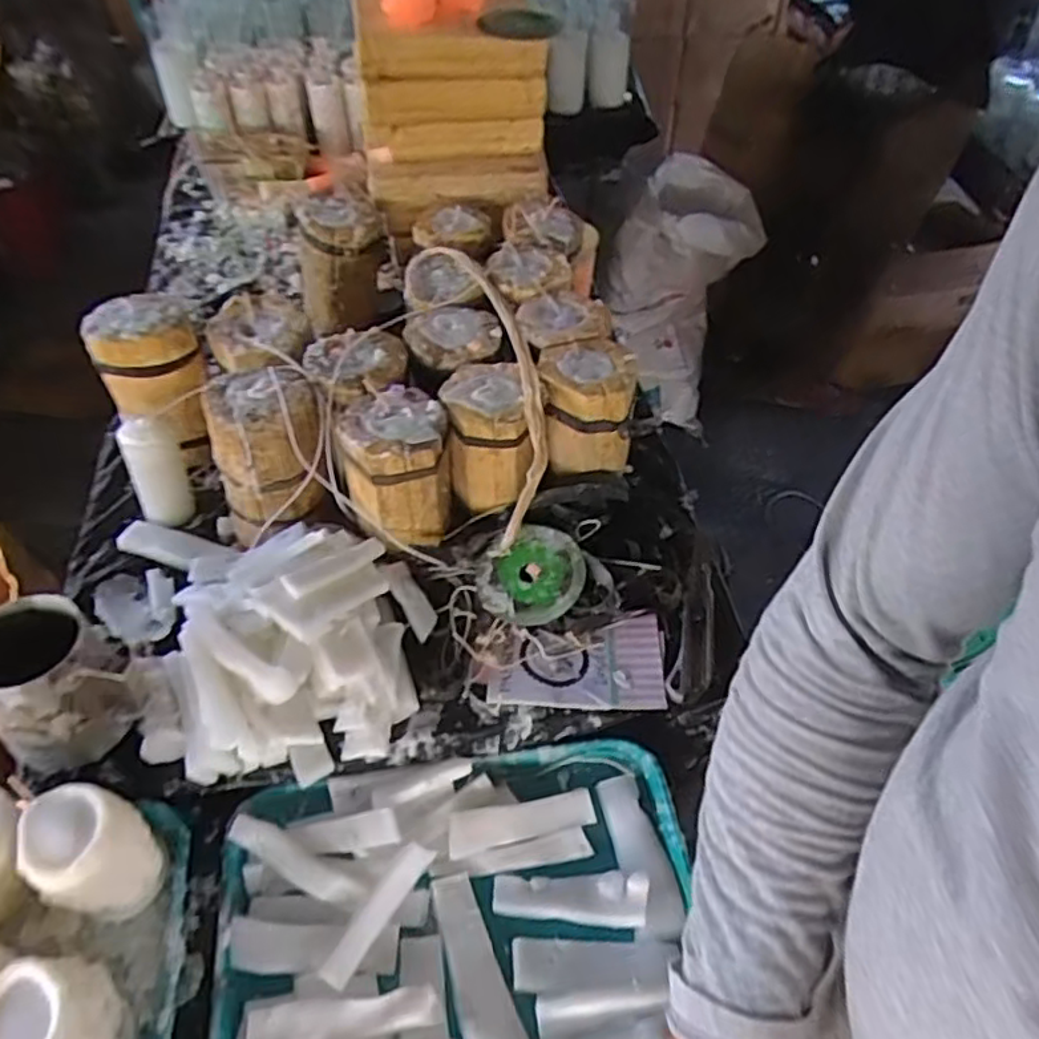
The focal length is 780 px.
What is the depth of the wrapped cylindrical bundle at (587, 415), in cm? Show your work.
Edge pixels: (587, 340), (587, 473)
True size ≈ 12.7 cm
Size in pixels = 473 - 340 = 133 px
Depth = focal length * true size / size in pixels = 780 * 12.7 / 133 = 74.5 cm
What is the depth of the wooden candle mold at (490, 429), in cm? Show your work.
Edge pixels: (475, 364), (498, 512)
True size ≈ 13.8 cm
Size in pixels = sqrt((498 - 475)^2 + (512 - 364)^2) = 150 px
Depth = focal length * true size / size in pixels = 780 * 13.8 / 150 = 71.8 cm
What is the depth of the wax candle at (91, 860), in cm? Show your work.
Edge pixels: (15, 855), (165, 856)
True size ≈ 10.3 cm
Size in pixels = sqrt((165 - 15)^2 + (856 - 855)^2) = 150 px
Depth = focal length * true size / size in pixels = 780 * 10.3 / 150 = 53.6 cm
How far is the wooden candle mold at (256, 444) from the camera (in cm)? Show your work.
Edge pixels: (252, 371), (251, 542)
True size ≈ 15.6 cm
Size in pixels = sqrt((252 - 251)^2 + (542 - 371)^2) = 171 px
Depth = focal length * true size / size in pixels = 780 * 15.6 / 171 = 71.2 cm
